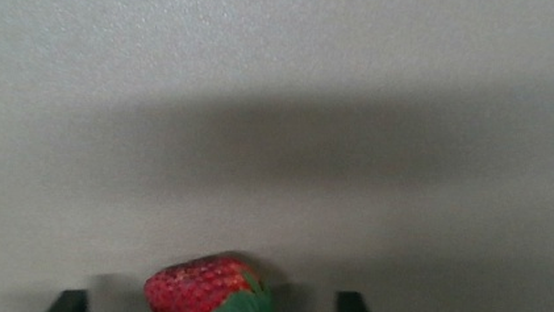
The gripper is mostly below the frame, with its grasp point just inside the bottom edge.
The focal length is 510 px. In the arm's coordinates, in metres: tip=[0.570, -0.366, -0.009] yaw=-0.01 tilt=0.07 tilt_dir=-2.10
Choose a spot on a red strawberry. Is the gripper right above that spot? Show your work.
Red strawberry: at (211, 302)
Spot straight below the gripper: (211, 310)
Error right in the picture: about 0.003 m
Error up in the picture: about 0.013 m
Picture right, in the arm's axes = (cos(yaw), sin(yaw)) = (cos(-0.01), sin(-0.01)) = (1.000, -0.010)
Picture up, in the arm's axes = (-sin(yaw), cos(yaw)) = (0.010, 1.000)
Move = error right * picture right + error up * picture up = 0.003 * (1.000, -0.010) + 0.013 * (0.010, 1.000) = (0.003, 0.013) m
Goal = tip + move = (0.570, -0.366) + (0.003, 0.013) = (0.573, -0.353) m
Length of the move = sqrt(0.003^2 + 0.013^2) = 0.013 m
Lined up (within 0.02 m)? 0.013 < 0.02, so yes
